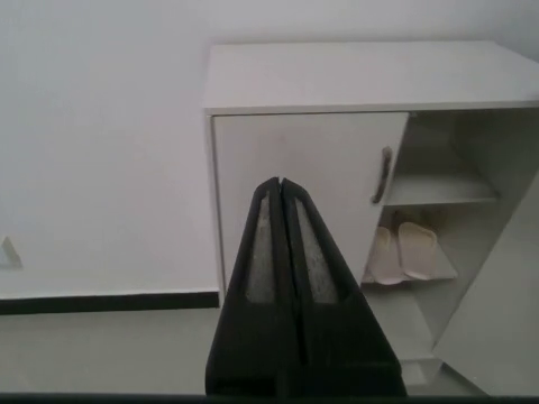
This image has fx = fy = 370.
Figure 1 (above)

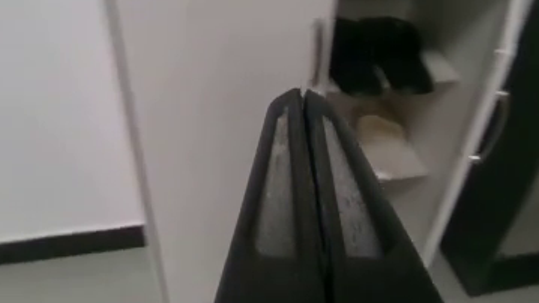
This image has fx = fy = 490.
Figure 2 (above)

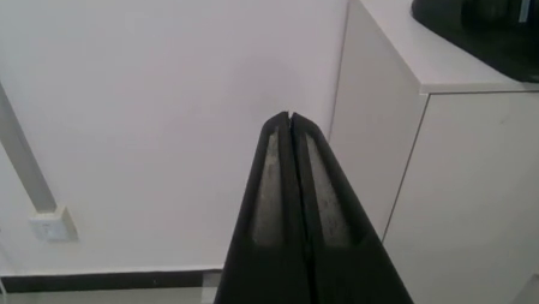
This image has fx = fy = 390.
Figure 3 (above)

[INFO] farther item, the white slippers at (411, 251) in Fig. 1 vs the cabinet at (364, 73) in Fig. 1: white slippers
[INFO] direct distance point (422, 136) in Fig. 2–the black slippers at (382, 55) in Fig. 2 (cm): 19
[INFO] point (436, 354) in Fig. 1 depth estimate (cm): 81
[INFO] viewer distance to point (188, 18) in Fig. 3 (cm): 54
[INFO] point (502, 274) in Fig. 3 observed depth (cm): 54
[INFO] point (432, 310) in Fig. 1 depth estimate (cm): 85
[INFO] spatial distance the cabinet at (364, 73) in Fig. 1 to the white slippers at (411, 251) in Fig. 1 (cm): 42
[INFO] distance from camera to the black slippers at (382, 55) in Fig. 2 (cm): 73
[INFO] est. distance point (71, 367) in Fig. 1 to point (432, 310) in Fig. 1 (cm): 88
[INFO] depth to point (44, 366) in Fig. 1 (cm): 89
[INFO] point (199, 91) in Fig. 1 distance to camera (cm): 65
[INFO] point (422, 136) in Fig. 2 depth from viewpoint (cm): 84
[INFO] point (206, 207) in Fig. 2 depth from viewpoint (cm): 68
